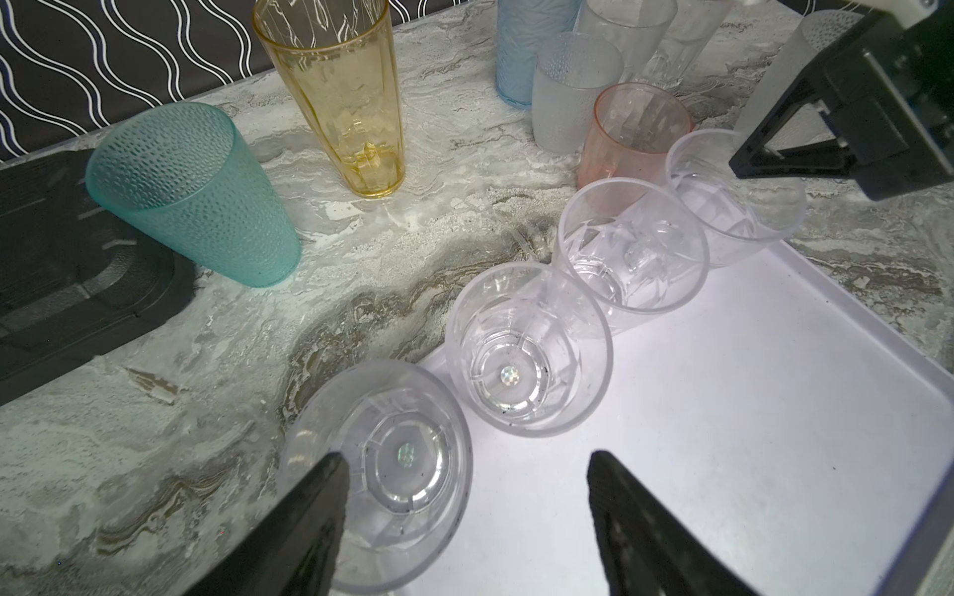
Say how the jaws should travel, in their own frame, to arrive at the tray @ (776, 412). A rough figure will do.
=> The hand-frame displacement from the fingertips to the tray @ (776, 412) is 22 cm right, 10 cm down and 11 cm forward.
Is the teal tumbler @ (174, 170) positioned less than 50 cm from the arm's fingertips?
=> yes
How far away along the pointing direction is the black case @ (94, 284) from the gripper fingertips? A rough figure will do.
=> The forward offset of the black case @ (94, 284) from the gripper's fingertips along the gripper's pointing direction is 13 cm.
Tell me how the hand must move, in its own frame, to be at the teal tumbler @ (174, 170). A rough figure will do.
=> The fingertips will meet the teal tumbler @ (174, 170) after a gripper-frame move of 20 cm left, 5 cm up and 17 cm forward.
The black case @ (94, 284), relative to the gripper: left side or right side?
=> To center on the black case @ (94, 284), the arm must translate left.
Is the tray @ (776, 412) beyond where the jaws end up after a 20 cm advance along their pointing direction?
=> no
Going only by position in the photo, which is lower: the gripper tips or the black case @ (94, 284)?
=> In the photo, the gripper tips appear lower than the black case @ (94, 284).
